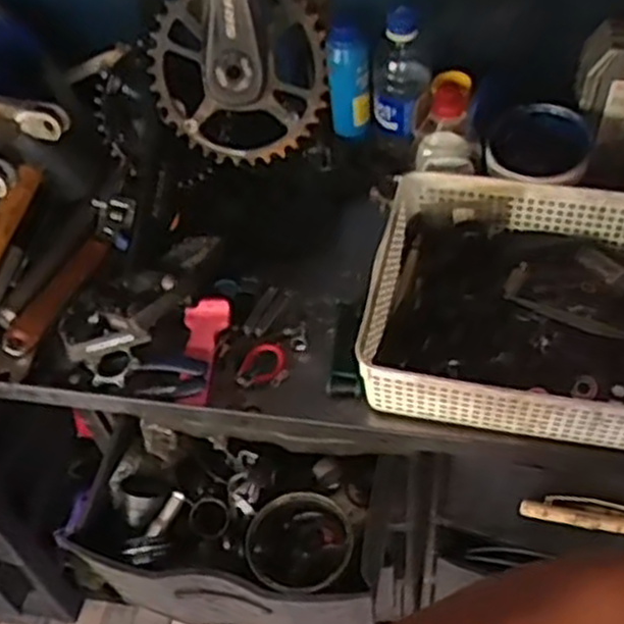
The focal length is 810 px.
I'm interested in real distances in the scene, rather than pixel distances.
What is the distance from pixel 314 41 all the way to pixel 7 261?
1.356 feet

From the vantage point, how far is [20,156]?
34.08 inches

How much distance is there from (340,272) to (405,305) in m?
0.132

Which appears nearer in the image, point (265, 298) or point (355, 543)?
point (355, 543)

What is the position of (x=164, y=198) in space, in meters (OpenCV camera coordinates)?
(-0.150, -0.114, 0.852)

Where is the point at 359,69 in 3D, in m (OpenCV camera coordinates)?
(0.052, -0.256, 0.899)

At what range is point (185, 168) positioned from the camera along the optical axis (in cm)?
86.6

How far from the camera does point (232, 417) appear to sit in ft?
2.454

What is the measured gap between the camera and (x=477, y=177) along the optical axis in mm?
809

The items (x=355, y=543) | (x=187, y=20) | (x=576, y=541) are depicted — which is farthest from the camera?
(x=576, y=541)

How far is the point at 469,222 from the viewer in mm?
831

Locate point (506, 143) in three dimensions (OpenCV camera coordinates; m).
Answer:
(0.203, -0.173, 0.857)

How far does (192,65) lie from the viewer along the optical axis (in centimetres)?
65.5

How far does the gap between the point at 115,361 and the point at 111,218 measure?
0.180 m

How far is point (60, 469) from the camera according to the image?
139.5cm

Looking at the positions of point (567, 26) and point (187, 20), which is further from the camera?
point (567, 26)

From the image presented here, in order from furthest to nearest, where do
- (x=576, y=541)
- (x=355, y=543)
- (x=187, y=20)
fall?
(x=576, y=541)
(x=355, y=543)
(x=187, y=20)

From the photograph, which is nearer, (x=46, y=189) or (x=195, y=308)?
(x=195, y=308)

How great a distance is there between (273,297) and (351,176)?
0.627ft

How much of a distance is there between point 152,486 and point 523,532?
1.327ft

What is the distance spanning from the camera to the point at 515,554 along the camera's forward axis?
85.7 centimetres

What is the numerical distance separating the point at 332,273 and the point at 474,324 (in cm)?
17.6

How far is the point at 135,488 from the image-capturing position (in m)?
0.797
